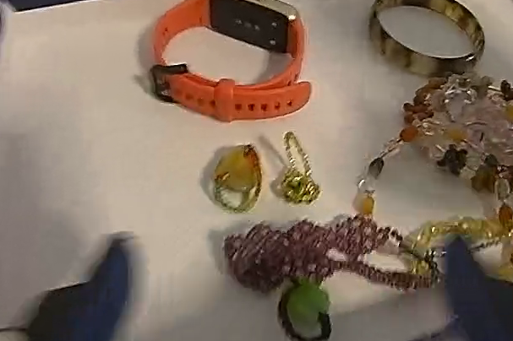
the orange watch is the destination; in depth from the camera, the green bead goes farther
Which way the shallow white tray at (79,142) moves to reach the orange watch, left or right in the image: right.
Looking at the image, the orange watch is positioned relative to the shallow white tray at (79,142) in this vertical direction: up.
The horizontal direction the shallow white tray at (79,142) must move in the image to reach the amber pendant is right.
For the green bead versus the amber pendant in the camera frame, the vertical direction is down.
Moving the green bead over to the shallow white tray at (79,142) requires a horizontal shift in the frame to the left.
